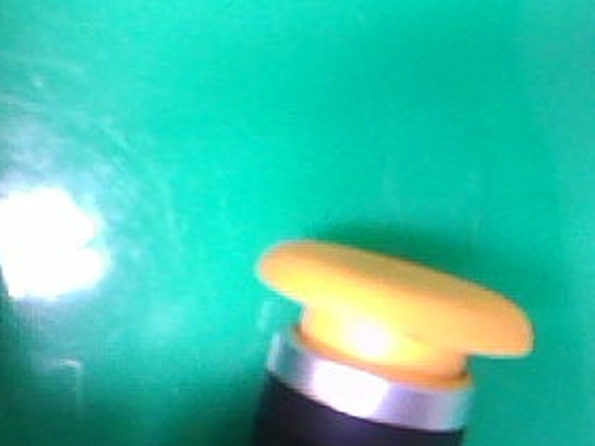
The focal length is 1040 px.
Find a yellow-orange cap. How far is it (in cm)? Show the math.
Location: (409, 321)
Edge pixels: (261, 273), (511, 356)
Apparent span = sqrt((511 - 261)^2 + (356 - 273)^2) = 263 px
Real span: about 3.1 cm
Depth = focal length * real span / apparent span = 1040 * 3.1 / 263 = 12.3 cm
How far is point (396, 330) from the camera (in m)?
0.118
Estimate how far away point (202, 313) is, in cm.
13.4
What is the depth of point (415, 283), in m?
0.121
